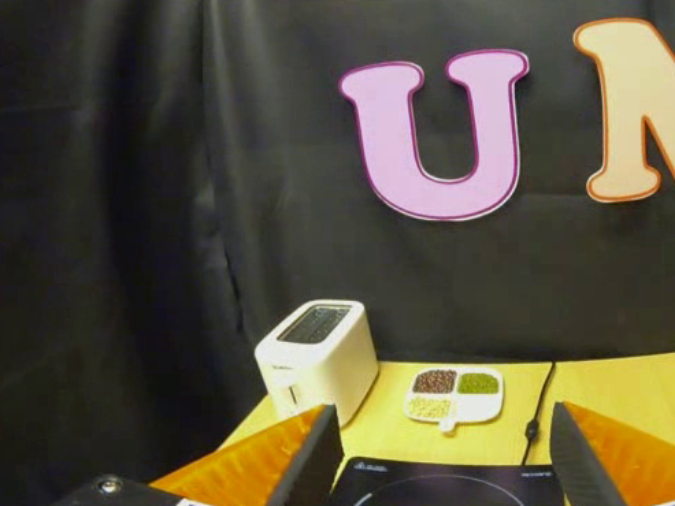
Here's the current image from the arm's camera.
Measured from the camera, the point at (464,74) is 587 millimeters away.
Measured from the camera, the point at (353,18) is 638 millimeters away.
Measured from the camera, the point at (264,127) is 753 millimeters away.
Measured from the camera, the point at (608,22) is 473 millimeters away.
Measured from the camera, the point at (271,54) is 717 millimeters away.
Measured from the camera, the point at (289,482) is 103 millimeters away.
